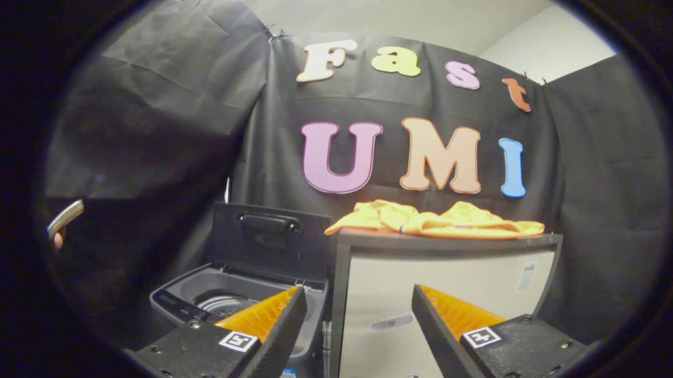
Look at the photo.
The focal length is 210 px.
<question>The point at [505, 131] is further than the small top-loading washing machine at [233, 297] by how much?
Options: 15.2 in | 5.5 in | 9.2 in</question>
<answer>9.2 in</answer>
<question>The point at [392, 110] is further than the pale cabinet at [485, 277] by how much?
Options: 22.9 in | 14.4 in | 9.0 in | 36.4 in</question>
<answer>22.9 in</answer>
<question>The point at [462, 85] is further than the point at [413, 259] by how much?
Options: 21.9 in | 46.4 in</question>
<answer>21.9 in</answer>
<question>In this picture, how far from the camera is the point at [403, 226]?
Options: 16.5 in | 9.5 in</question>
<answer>9.5 in</answer>
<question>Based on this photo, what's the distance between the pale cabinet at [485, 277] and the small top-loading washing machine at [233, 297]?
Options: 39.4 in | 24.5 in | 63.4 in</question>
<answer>24.5 in</answer>
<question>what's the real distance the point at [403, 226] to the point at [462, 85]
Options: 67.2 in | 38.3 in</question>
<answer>38.3 in</answer>
